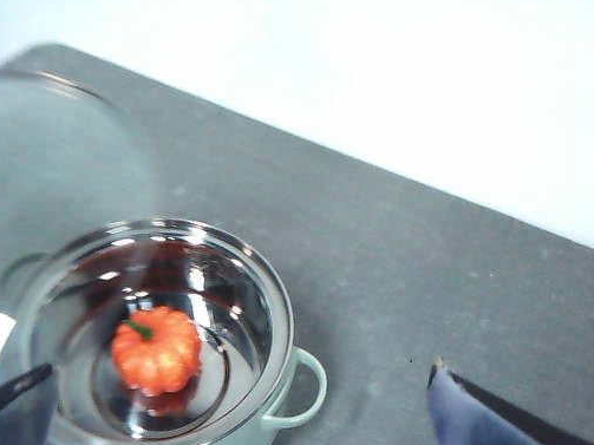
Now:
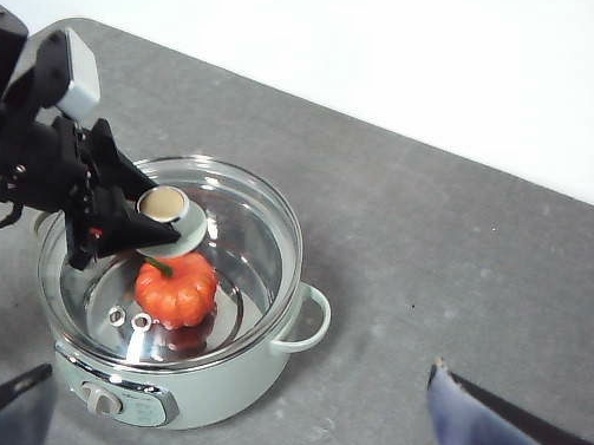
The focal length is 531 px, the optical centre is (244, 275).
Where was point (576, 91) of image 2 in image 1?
[576, 133]
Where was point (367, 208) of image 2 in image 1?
[360, 251]
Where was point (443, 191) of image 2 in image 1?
[437, 233]
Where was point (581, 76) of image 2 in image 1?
[581, 118]
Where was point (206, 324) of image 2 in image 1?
[190, 386]
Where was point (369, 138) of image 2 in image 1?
[359, 176]
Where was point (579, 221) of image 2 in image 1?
[578, 265]
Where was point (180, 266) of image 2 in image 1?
[160, 327]
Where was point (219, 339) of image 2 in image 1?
[204, 404]
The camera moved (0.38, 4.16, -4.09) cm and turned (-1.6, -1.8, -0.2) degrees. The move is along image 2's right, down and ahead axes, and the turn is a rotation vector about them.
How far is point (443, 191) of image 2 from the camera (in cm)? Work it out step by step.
In image 1: (437, 233)
Lens distortion: small
Without the rotation = (437, 233) rotated by (1.6, 1.8, 0.2) degrees = (457, 218)
Parallax in y = 218 - 191 = 27 px
Pixels from centre = 218 - 275 = -57 px
Depth = (focal length * move down - pixels from centre * move ahead) / parallax = (531 * 4.16 - (-57) * (-4.09)) / 27 = (2208.96 - 233.13) / 27 = 1975.83 / 27 = 73.2 cm
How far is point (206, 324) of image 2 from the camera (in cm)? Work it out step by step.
In image 1: (190, 386)
Lens distortion: small
Without the rotation = (190, 386) rotated by (1.6, 1.8, 0.2) degrees = (207, 370)
Parallax in y = 370 - 324 = 46 px
Pixels from centre = 370 - 275 = 95 px
Depth = (focal length * move down - pixels from centre * move ahead) / parallax = (531 * 4.16 - 95 * (-4.09)) / 46 = (2208.96 - (-388.55)) / 46 = 2597.51 / 46 = 56.5 cm
